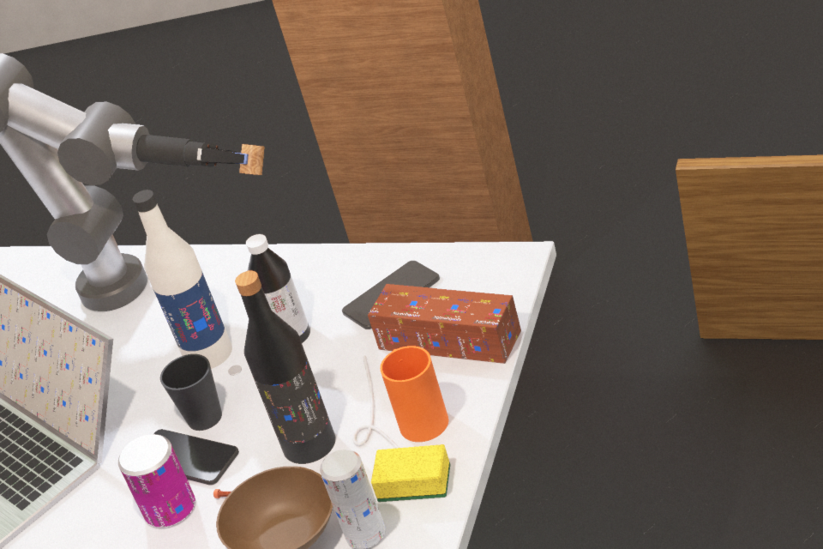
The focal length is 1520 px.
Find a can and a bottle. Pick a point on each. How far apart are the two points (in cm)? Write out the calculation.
Can: at (157, 480), depth ≈ 199.1 cm
Bottle: at (277, 285), depth ≈ 221.0 cm
Offset in the image plane ≈ 28.9 cm
Depth offset = 221.0 − 199.1 = 21.9 cm
Straight-line distance = √(offset in the image plane² + depth offset²) = √(28.9² + 21.9²) = 36.3 cm
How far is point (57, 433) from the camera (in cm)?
222.5
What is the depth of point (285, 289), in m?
2.22
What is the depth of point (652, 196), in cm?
385.2
